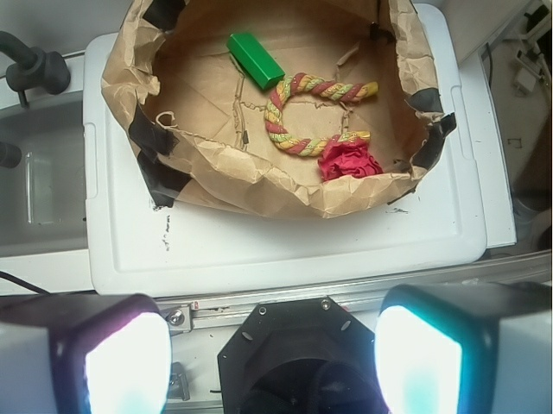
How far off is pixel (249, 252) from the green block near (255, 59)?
Approx. 188 millimetres
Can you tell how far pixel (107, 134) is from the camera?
Approx. 286 millimetres
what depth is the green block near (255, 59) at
Approx. 276 millimetres
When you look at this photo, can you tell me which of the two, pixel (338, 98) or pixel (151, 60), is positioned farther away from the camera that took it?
Pixel (338, 98)
